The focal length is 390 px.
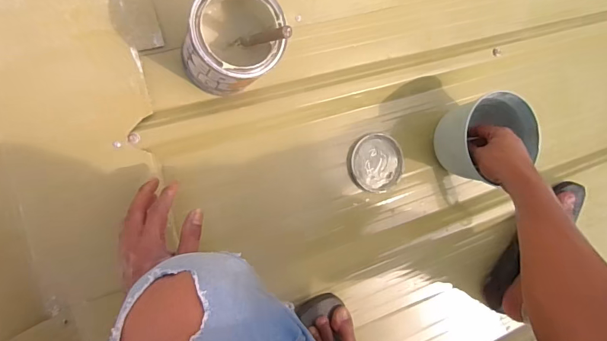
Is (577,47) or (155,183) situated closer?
(155,183)

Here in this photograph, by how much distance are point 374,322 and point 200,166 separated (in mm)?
394

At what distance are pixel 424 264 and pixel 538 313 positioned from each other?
0.292 meters

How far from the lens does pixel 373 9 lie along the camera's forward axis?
62.2 cm

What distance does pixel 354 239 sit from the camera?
2.169 feet

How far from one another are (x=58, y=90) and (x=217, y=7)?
0.718ft

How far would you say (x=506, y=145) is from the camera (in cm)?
53.1

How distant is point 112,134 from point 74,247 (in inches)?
5.92

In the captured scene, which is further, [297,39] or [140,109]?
[297,39]

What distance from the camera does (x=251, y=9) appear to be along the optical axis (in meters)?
0.495

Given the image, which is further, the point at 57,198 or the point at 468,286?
the point at 468,286

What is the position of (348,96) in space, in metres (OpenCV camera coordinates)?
(0.071, -0.118, 0.620)

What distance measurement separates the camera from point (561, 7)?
2.622ft

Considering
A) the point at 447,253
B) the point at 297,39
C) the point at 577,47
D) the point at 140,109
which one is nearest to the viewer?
the point at 140,109

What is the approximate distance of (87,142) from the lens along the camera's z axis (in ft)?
1.626

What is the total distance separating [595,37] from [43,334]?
111.0 cm

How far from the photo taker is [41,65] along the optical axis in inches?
18.43

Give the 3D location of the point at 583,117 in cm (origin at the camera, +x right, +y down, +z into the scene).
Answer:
(58.1, -11.0, 80.7)

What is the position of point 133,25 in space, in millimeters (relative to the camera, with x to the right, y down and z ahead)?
(-219, -187, 502)

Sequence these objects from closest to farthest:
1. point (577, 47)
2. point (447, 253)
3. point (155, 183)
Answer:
point (155, 183), point (447, 253), point (577, 47)

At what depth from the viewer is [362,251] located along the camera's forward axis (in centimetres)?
66.3

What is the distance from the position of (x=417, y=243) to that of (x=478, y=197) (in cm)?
13.5

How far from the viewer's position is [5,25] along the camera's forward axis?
0.456 metres
